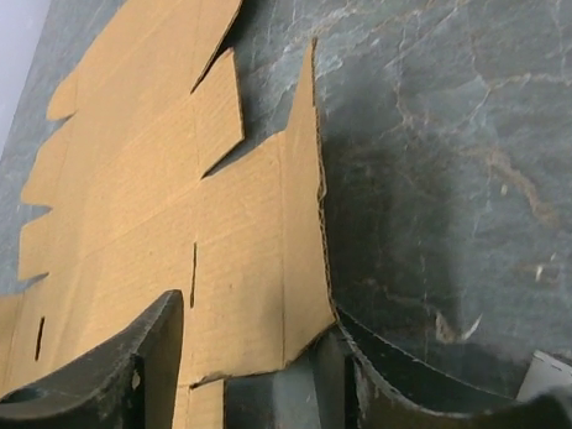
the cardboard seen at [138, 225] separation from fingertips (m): 0.123
